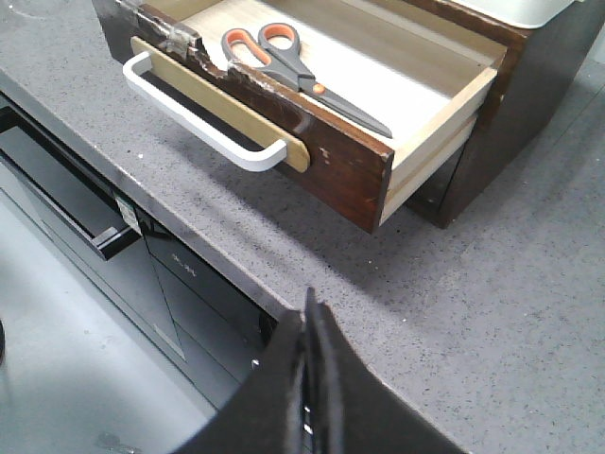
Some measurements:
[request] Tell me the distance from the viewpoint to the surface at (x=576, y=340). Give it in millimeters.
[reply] 402 mm.
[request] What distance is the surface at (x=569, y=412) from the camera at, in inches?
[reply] 14.3 in.
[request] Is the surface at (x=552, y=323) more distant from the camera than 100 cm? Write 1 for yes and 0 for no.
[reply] 0
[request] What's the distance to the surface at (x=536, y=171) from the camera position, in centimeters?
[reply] 53.5 cm.
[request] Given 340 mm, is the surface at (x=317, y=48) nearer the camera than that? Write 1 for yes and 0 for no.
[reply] 0
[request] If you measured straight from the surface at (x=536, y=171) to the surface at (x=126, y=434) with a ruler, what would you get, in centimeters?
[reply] 113.3 cm.
